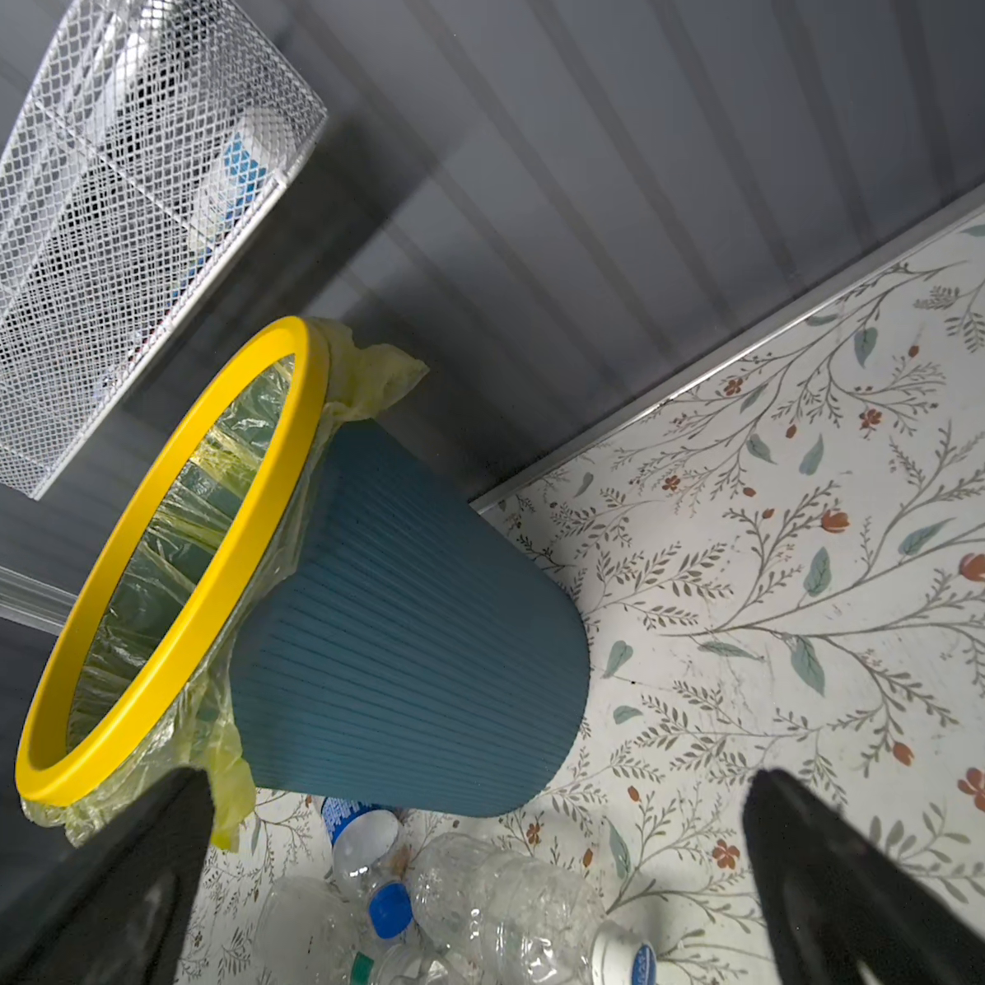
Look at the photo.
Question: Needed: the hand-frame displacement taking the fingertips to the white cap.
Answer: Right 0.077 m, down 0.247 m, forward 0.095 m

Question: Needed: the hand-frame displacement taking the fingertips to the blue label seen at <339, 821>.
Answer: Left 0.112 m, down 0.356 m, forward 0.233 m

